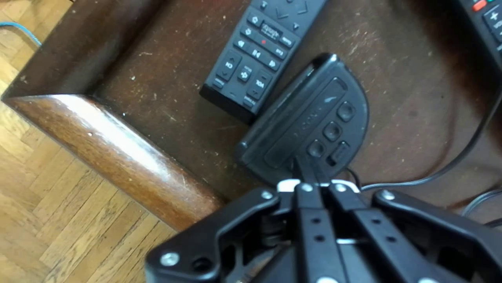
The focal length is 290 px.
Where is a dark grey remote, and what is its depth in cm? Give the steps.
Location: (276, 22)
Edges: (234, 30), (287, 62)
Size in pixels = sqrt((287 - 234)^2 + (62 - 30)^2) = 62 px
True size ≈ 4.3 cm
Distance = focal length * true size / size in pixels = 290 * 4.3 / 62 = 20.1 cm
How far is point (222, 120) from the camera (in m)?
0.220
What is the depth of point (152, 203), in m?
0.194
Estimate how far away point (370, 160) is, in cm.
22.8
